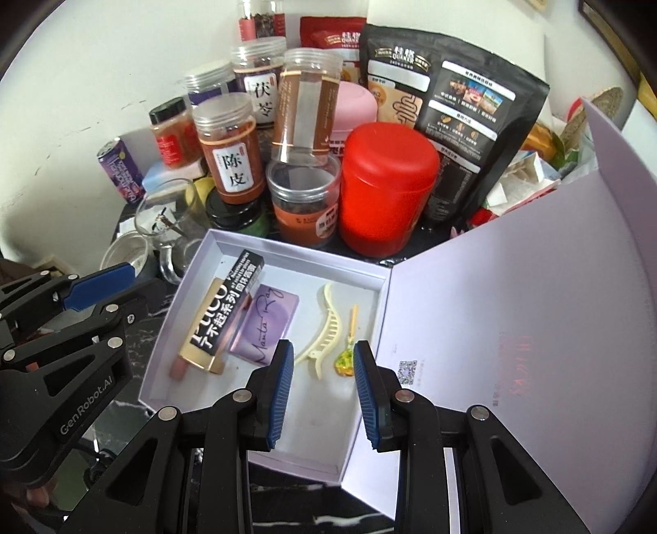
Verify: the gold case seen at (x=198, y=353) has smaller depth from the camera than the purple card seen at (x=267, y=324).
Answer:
yes
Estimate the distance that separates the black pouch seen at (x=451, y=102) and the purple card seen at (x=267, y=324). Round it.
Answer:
0.33 m
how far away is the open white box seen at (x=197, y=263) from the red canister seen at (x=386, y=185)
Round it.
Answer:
0.23 m
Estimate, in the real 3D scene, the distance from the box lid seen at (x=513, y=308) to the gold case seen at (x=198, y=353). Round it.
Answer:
0.28 m
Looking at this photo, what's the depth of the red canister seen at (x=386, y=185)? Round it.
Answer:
0.22 m
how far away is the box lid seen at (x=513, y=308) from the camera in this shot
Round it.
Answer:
0.12 m
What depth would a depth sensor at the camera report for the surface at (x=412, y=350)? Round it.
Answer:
0.18 m
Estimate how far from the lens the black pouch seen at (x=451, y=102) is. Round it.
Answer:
0.20 m
